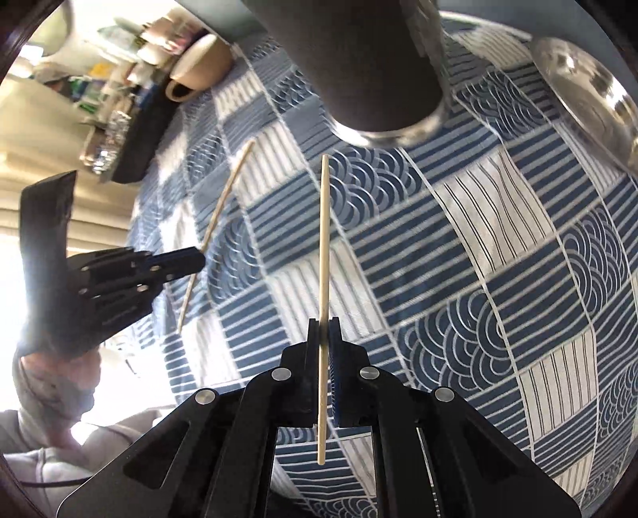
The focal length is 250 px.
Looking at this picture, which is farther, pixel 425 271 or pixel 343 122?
pixel 343 122

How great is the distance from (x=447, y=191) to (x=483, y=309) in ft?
0.300

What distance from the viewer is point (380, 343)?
6.84 inches

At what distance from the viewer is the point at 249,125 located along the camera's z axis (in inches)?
10.13

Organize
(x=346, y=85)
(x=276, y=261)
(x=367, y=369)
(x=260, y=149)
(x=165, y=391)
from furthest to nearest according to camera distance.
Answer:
1. (x=165, y=391)
2. (x=260, y=149)
3. (x=276, y=261)
4. (x=346, y=85)
5. (x=367, y=369)

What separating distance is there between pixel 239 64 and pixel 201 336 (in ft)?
1.391

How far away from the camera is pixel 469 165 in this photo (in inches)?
6.11

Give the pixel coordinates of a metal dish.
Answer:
[590,88]

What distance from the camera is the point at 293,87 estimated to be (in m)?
0.238

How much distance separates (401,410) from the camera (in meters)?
0.060

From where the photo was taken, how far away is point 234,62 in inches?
11.72

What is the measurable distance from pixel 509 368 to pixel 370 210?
0.166m

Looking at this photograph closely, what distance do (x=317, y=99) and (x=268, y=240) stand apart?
0.529ft

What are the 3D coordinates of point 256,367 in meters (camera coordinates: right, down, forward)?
(-0.060, 0.099, 0.218)

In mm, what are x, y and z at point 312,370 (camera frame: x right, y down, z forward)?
(-2, 39, 86)

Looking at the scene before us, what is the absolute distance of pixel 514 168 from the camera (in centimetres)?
13.8

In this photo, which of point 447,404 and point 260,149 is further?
point 260,149

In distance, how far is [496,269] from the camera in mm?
142
